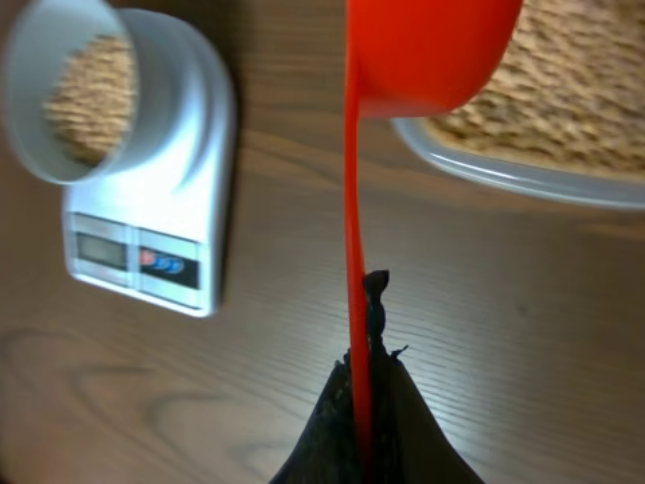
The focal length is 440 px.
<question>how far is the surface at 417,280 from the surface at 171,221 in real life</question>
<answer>19.0 cm</answer>
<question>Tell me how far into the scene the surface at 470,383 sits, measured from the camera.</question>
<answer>27.6 cm</answer>
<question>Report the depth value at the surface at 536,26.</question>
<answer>19.8 cm</answer>
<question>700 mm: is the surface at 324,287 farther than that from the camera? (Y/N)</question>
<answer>N</answer>
